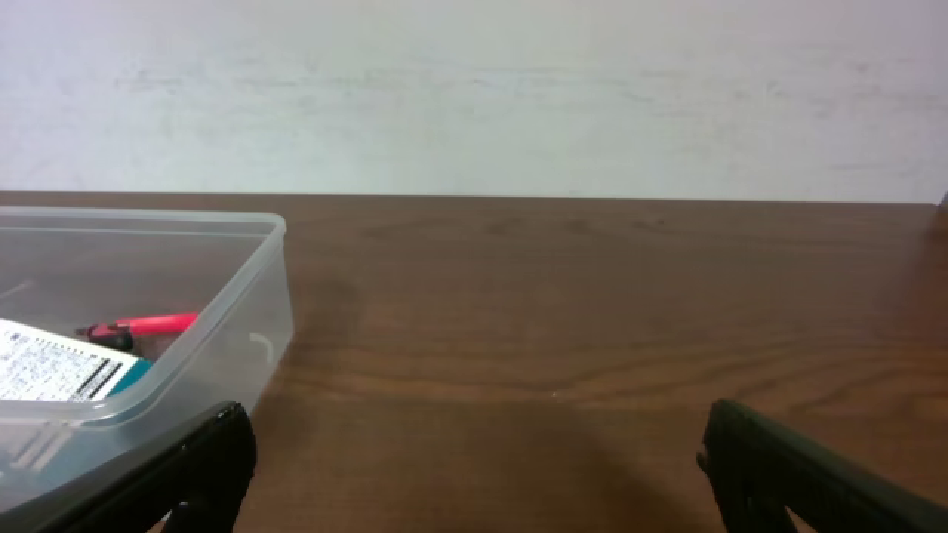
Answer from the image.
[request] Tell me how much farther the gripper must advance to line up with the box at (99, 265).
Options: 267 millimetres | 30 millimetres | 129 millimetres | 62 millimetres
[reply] 267 millimetres
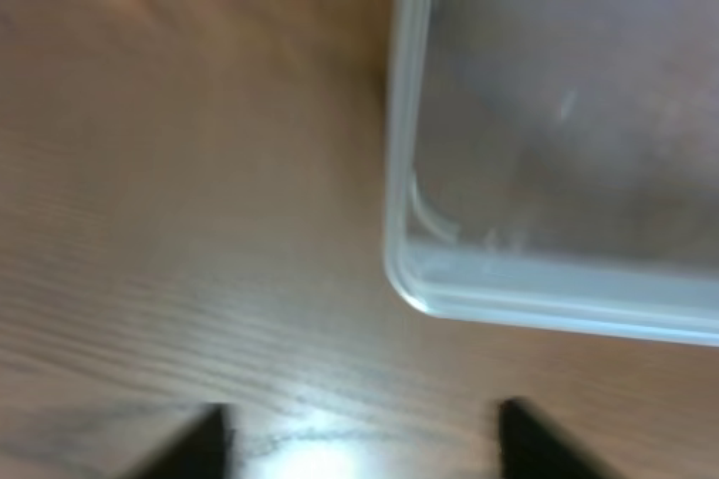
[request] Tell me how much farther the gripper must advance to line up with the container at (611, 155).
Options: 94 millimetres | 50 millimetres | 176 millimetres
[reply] 176 millimetres
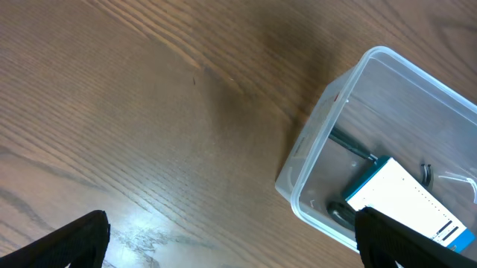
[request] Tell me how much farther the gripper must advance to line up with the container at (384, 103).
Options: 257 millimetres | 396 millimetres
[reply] 257 millimetres
